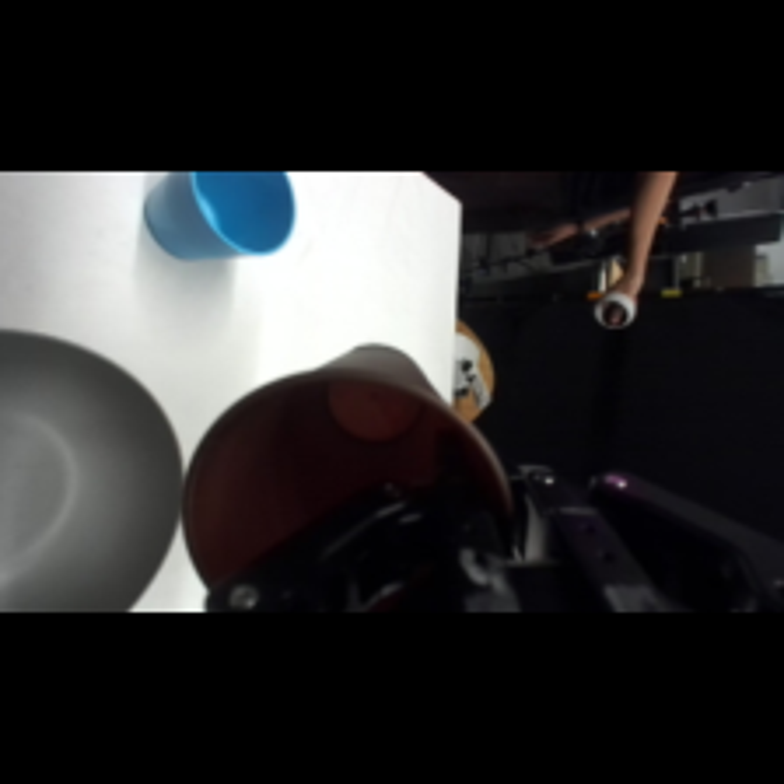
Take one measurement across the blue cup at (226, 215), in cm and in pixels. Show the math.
Real span ~ 10.1 cm
Edge pixels: (145, 215), (292, 215)
Apparent span = 292 - 145 = 147 px
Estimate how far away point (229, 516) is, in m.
0.135
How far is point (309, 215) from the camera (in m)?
0.422
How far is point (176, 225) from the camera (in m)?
0.280
